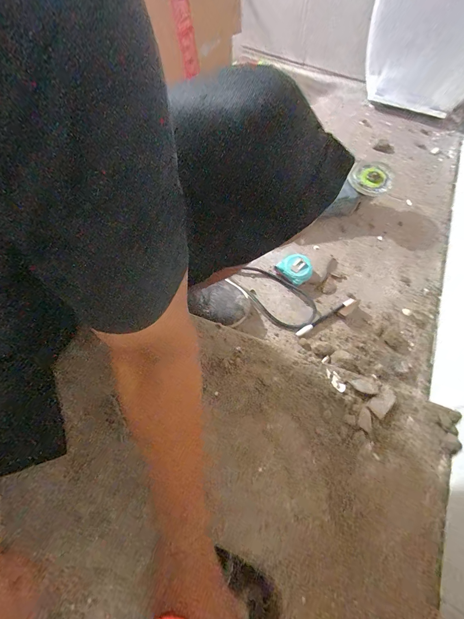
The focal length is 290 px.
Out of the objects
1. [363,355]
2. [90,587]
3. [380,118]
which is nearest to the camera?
[90,587]

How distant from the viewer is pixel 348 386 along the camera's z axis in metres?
0.473

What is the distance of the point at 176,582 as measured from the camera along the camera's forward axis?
38.6 centimetres

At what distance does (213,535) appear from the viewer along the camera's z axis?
1.339ft

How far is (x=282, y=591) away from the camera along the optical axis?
0.378 meters

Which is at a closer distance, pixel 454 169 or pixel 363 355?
pixel 363 355

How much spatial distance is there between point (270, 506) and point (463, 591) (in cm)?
25.3

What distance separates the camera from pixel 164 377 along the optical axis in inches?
18.50

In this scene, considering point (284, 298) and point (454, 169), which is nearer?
point (284, 298)

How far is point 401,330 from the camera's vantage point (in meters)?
0.597

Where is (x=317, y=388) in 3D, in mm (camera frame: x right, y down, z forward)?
(140, 129, 473)

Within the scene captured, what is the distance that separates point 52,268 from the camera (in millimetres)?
381

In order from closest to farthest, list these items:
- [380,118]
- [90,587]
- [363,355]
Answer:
[90,587] → [363,355] → [380,118]

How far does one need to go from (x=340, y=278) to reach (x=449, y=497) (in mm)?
414

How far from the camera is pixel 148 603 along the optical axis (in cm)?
37.4

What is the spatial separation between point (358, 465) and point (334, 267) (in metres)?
0.397

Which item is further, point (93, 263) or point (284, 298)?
point (284, 298)

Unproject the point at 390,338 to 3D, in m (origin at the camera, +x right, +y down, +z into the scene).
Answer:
(0.321, 0.058, 0.588)

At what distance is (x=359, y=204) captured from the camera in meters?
0.680

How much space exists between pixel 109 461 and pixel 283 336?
37.3 cm

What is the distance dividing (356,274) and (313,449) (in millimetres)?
388

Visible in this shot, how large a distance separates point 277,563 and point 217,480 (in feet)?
0.417

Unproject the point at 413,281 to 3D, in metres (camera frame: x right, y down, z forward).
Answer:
(0.399, -0.062, 0.640)
